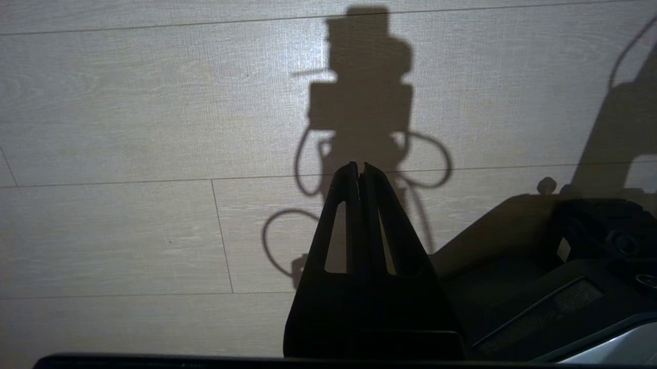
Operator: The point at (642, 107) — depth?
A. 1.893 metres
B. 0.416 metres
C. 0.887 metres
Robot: B
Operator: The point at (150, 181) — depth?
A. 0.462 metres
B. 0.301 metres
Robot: A
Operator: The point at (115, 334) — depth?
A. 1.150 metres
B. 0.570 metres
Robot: B
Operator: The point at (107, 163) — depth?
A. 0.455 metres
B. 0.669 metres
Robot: A
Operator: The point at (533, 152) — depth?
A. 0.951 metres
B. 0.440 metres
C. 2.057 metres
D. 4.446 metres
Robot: B
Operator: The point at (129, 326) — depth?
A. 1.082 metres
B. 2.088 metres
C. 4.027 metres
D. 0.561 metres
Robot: D
